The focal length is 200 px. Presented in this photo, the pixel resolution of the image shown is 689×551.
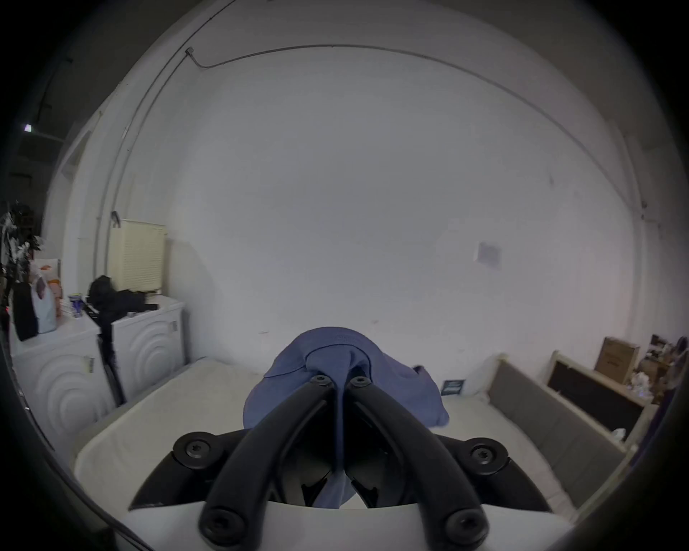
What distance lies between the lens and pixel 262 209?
111.8 centimetres

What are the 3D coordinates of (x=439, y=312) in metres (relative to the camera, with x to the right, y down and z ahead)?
(0.559, 0.214, 1.119)

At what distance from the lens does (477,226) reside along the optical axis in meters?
1.07

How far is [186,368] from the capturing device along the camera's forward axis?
880 millimetres

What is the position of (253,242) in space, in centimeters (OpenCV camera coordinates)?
(-54.7, -20.5, 113.4)

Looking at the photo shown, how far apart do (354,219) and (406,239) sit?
1.029ft

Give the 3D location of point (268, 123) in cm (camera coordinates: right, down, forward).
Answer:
(-51.8, -103.5, 107.0)

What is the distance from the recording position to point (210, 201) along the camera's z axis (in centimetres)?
112.7

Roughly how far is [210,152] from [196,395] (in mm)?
1558

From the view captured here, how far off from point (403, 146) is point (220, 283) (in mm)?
1427

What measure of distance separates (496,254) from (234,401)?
5.655 feet

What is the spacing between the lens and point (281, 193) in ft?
3.63

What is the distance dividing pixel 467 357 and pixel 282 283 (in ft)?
4.16

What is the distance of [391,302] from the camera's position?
1126mm

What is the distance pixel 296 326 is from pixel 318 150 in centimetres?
106.4

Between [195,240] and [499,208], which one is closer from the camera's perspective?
[499,208]

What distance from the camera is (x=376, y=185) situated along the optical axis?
108.0 centimetres

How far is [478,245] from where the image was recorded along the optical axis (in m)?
1.08

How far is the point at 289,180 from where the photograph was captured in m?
1.10
